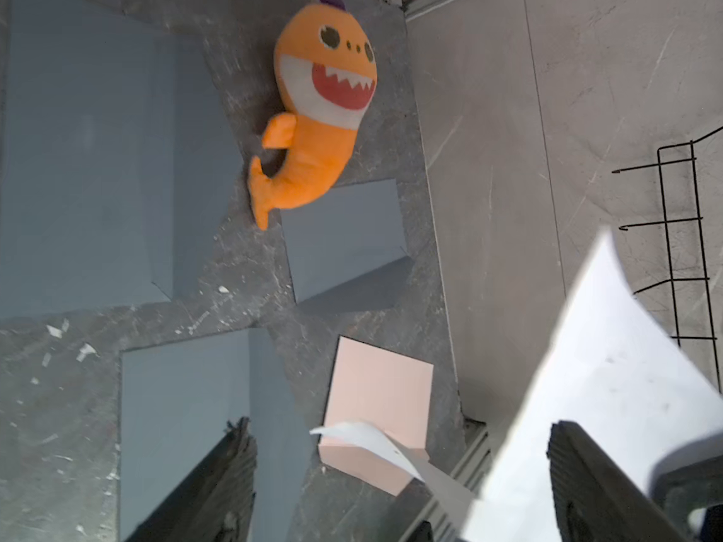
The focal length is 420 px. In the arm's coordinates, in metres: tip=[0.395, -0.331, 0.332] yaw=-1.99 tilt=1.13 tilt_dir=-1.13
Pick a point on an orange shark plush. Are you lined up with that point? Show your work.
Orange shark plush: pixel (323, 50)
Where the gripper would land if lowered straight down: (14, 386)
Gap right in the image ≈ 0.158 m
Gap up in the image ≈ 0.287 m
Image right, in the arm's axes = (cos(yaw), sin(yaw)) = (cos(-1.99), sin(-1.99)) = (-0.407, -0.913)
Image up, in the arm's axes = (-sin(yaw), cos(yaw)) = (0.913, -0.407)
Move = gap right * image right + gap up * image up = 0.158 * (-0.407, -0.913) + 0.287 * (0.913, -0.407) = (0.198, -0.261) m
New position = tip + move = (0.395, -0.331) + (0.198, -0.261) = (0.593, -0.592) m
Distance to move = sqrt(0.198^2 + (-0.261)^2) = 0.328 m
Lined up (within 0.02 m)? 0.328 >= 0.02, so no
